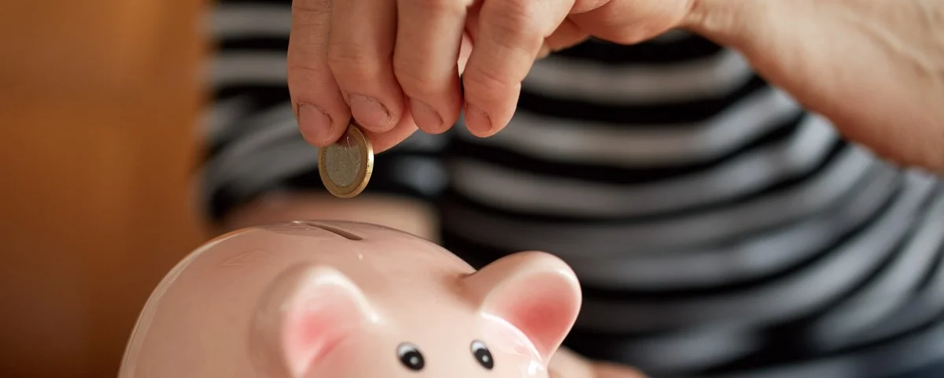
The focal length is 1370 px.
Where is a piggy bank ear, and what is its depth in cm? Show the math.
Location: (529, 297)
Opposite edges: (481, 268), (573, 322)
Size in the image = √((573 − 481)² + (322 − 268)²) = 107 px
Real size ≈ 3.2 cm
Distance from the camera = focal length × real size / size in the image = 1370 × 3.2 / 107 = 41.0 cm
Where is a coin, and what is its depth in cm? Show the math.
Location: (346, 164)
Opposite edges: (336, 195), (359, 127)
Size in the image = √((359 − 336)² + (195 − 127)²) = 72 px
Real size ≈ 2.3 cm
Distance from the camera = focal length × real size / size in the image = 1370 × 2.3 / 72 = 43.8 cm
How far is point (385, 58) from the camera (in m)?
0.421
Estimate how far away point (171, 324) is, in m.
0.397
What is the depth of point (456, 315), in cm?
39.6
